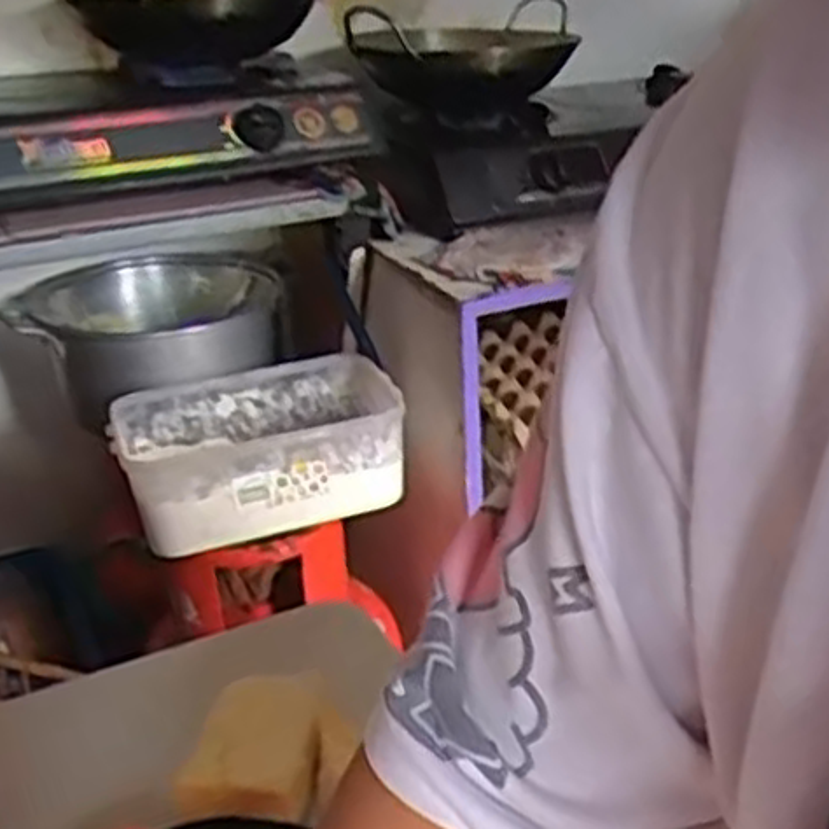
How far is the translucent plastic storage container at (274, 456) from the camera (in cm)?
125.2
